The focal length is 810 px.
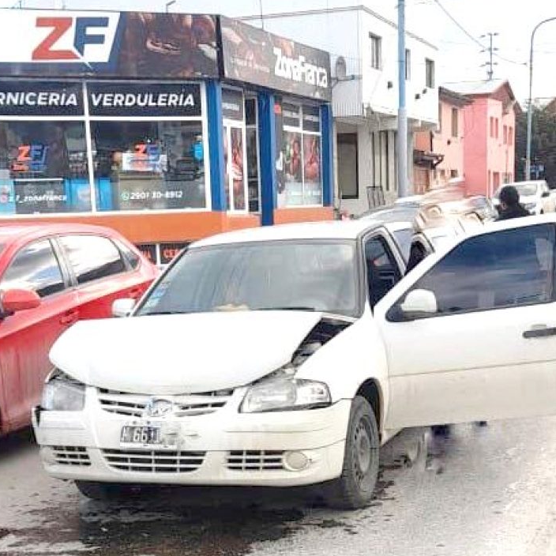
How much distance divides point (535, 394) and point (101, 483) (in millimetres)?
2642

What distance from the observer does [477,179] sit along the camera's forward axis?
46743 mm

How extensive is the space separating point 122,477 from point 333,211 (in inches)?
827

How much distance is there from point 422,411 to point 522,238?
4.24 feet

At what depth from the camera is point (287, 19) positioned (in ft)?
82.0

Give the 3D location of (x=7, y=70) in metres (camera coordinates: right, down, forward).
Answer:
(-5.46, -4.18, 16.31)

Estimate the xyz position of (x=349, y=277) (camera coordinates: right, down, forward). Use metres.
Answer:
(0.47, 0.00, 5.28)

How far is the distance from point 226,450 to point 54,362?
1196 mm

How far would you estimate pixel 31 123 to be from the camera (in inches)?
676

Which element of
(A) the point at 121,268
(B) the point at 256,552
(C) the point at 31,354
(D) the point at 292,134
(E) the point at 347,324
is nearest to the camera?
(B) the point at 256,552

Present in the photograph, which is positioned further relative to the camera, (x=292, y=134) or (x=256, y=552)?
(x=292, y=134)

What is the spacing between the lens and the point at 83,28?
1666 centimetres

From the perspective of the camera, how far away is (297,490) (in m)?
4.79

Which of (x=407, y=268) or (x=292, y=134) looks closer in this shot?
(x=407, y=268)

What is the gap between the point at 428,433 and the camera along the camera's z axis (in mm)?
6057

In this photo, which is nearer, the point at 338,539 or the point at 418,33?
the point at 338,539

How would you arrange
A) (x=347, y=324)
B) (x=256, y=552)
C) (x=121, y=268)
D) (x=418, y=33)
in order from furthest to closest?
(x=418, y=33)
(x=121, y=268)
(x=347, y=324)
(x=256, y=552)

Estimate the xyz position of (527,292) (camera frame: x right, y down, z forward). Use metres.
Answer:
(1.55, 0.09, 5.05)

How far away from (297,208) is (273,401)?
1886cm

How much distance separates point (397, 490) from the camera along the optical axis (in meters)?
4.85

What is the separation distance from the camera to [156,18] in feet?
56.7

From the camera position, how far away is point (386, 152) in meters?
30.9

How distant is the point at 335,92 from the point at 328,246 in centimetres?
1970
